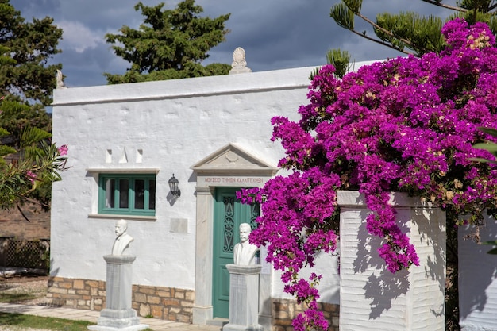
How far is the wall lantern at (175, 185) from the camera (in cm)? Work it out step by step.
Endpoints: (172, 174), (177, 196)
Actual size ≈ 38.2 cm
Size in pixels = √((177 − 172)² + (196 − 174)²) = 23 px
Focal length ≈ 740 px
Distance from the camera = focal length × actual size / size in pixels = 740 × 38.2 / 23 = 1229.0 cm
